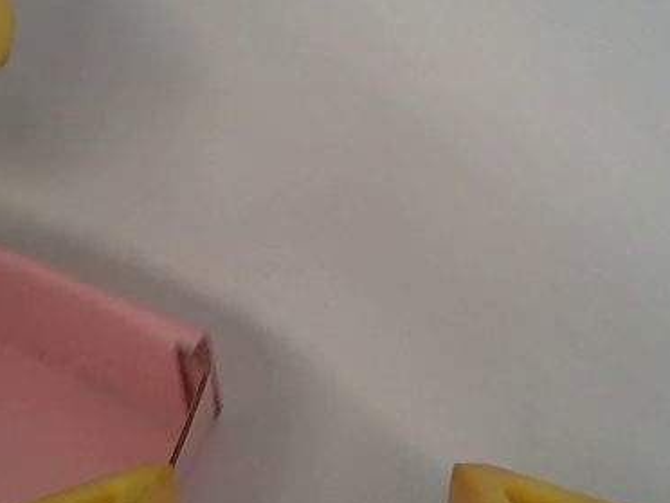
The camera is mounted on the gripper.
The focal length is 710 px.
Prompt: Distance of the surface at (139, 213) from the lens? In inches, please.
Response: Estimated at 7.8 inches.

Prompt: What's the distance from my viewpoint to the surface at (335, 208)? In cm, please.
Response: 20.1 centimeters or so.

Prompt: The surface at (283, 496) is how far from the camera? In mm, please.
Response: Roughly 159 millimeters.

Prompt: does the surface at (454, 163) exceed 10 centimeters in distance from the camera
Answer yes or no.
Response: yes

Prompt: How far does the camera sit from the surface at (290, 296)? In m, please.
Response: 0.186 meters.

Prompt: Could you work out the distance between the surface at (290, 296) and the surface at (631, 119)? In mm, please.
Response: Approximately 124 millimeters.

